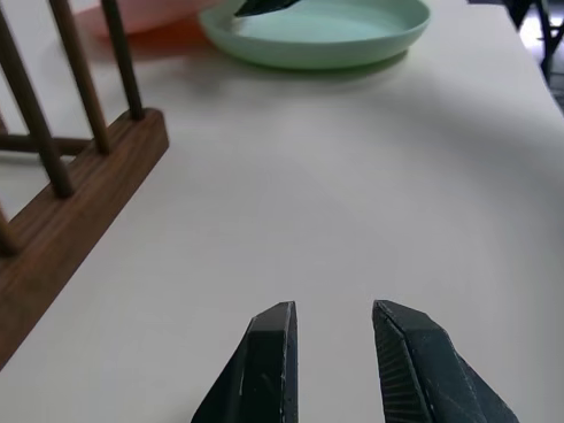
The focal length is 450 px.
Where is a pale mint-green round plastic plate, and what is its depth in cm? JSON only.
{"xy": [365, 22], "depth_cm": 42.0}
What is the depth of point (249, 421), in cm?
6.5
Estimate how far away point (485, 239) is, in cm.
20.0
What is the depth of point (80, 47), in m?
0.183
